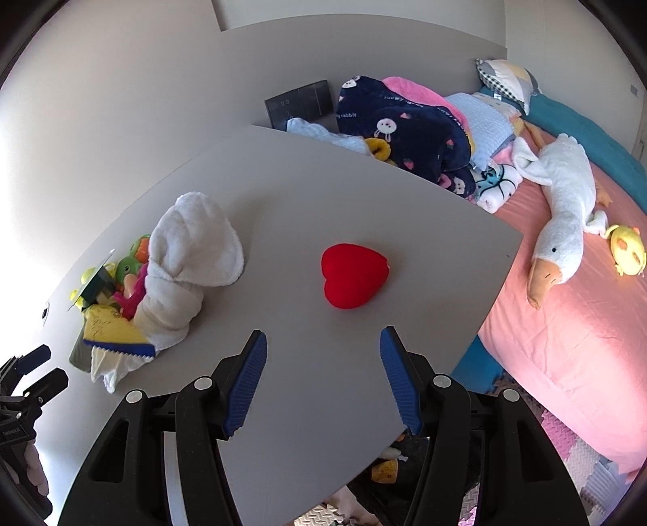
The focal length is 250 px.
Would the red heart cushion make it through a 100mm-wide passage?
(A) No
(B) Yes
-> (B)
